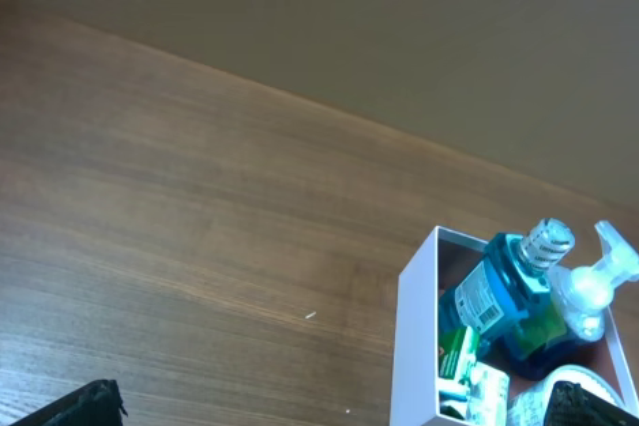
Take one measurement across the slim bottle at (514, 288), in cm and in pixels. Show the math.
Actual size ~ 6.8 cm
Opposite edges: (482, 260), (541, 312)
Size in pixels = sqrt((541 - 482)**2 + (312 - 260)**2) = 79 px
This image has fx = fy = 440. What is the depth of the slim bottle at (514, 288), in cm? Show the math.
Depth = focal length * actual size / size in pixels = 440 * 6.8 / 79 = 37.9 cm
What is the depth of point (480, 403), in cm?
40.2
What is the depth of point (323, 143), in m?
0.612
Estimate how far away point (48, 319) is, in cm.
36.3
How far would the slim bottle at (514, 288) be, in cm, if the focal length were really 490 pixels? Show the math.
Depth = focal length * actual size / size in pixels = 490 * 6.8 / 79 = 42.2 cm
